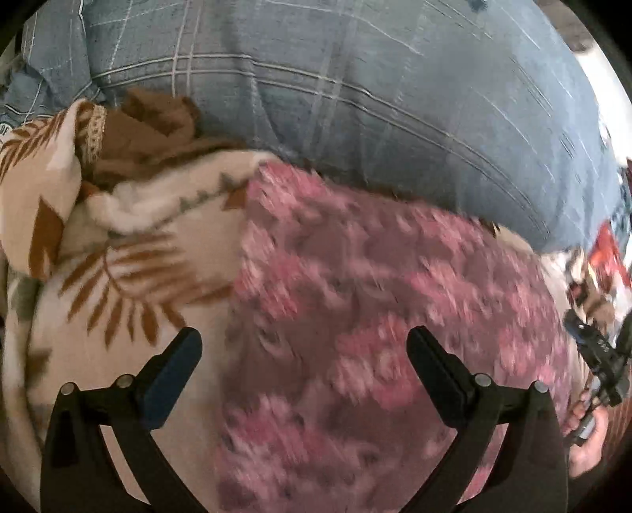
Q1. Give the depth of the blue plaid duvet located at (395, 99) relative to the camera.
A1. 18.7 centimeters.

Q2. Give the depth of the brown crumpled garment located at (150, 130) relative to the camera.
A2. 14.7 centimeters.

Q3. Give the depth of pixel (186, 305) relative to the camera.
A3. 14.4 centimeters.

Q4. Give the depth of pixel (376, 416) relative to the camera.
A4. 10.9 centimeters.

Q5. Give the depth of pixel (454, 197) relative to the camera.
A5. 27.1 centimeters.

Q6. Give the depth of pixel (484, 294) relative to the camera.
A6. 17.1 centimeters.

